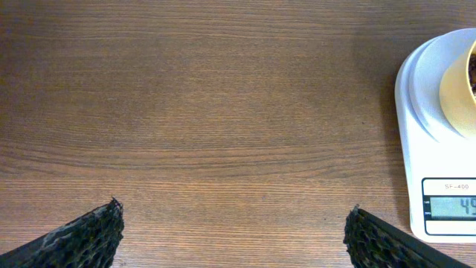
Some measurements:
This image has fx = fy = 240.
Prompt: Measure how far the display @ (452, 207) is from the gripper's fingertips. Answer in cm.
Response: 25.6cm

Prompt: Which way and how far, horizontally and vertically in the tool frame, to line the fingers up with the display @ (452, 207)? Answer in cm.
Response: 21.1cm to the right, 9.5cm down

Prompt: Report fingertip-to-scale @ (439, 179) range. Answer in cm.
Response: 24.6cm

